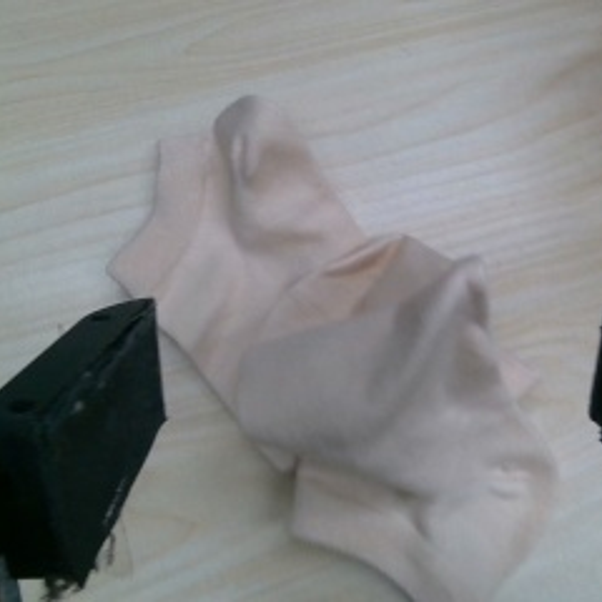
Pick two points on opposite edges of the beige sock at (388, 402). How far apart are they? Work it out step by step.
Physical size ≈ 20.3 cm
Endpoints: (199, 136), (508, 572)
Apparent size = √((508 - 199)² + (572 - 136)²) = 534 px
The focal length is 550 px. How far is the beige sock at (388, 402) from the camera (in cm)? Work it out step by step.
Distance = focal length · physical size / apparent size = 550 · 20.3 / 534 = 20.9 cm
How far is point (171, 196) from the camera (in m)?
0.214
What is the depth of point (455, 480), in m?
0.198
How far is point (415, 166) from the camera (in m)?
0.226
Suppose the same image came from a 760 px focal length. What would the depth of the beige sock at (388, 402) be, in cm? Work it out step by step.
Distance = focal length · physical size / apparent size = 760 · 20.3 / 534 = 28.9 cm
